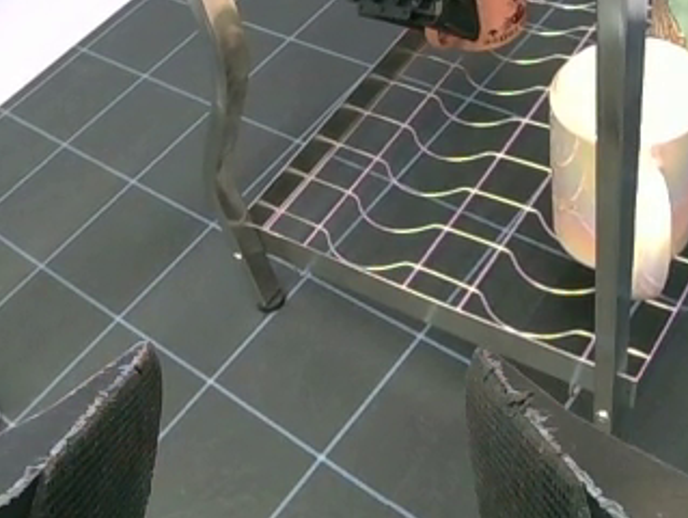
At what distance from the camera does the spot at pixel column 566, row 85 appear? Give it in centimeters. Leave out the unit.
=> 46.9
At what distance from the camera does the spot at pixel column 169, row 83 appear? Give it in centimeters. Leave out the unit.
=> 81.8
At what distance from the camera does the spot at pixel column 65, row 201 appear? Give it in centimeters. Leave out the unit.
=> 74.3
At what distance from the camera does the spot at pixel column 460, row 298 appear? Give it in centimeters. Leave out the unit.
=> 58.4
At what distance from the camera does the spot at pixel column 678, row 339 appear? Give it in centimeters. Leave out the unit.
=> 53.8
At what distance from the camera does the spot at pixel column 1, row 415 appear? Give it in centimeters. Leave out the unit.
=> 61.0
